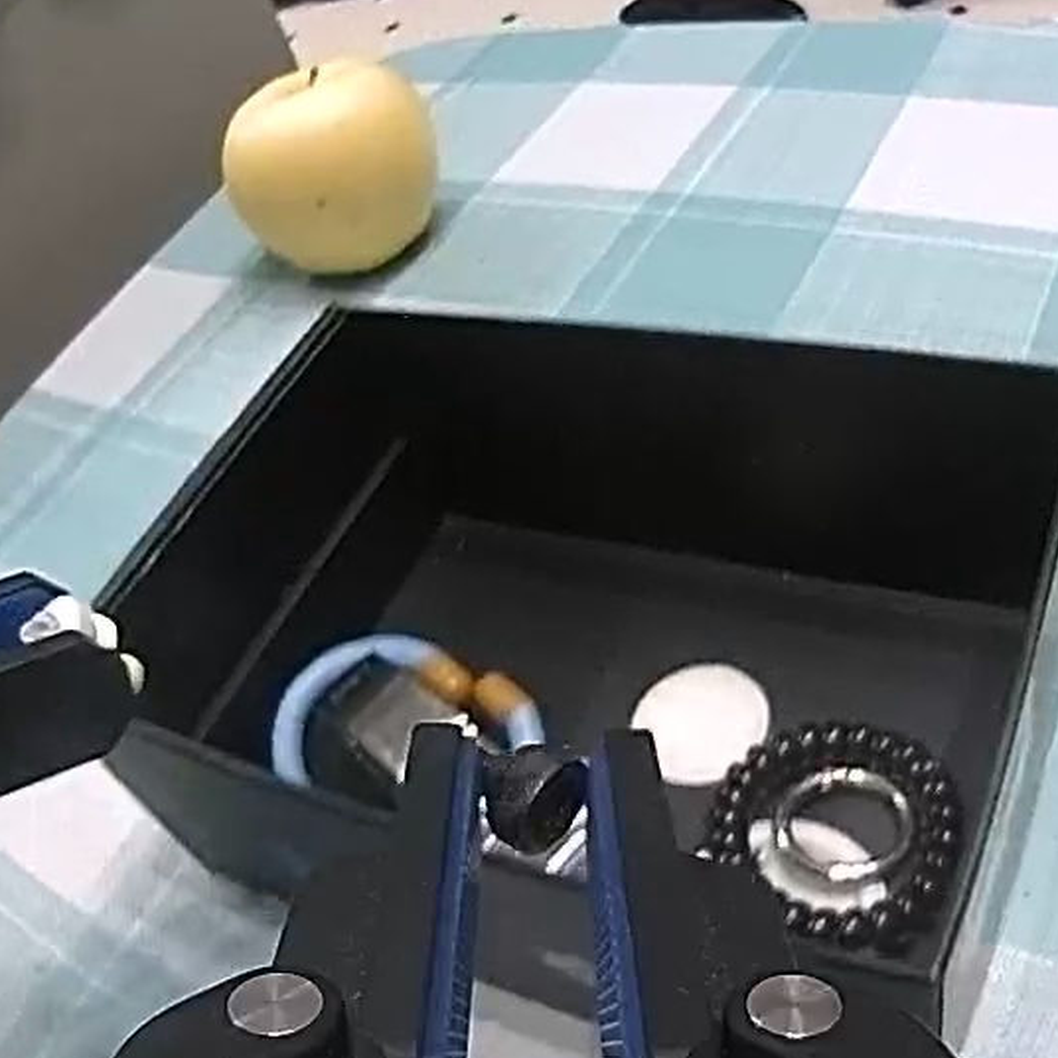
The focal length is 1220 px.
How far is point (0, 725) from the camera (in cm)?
14.3
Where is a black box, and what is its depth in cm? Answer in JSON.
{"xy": [593, 512], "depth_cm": 28.8}
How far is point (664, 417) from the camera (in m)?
0.26
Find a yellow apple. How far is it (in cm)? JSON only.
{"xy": [328, 154], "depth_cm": 38.7}
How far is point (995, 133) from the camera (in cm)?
39.0
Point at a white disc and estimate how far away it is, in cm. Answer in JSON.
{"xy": [701, 717], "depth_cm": 25.4}
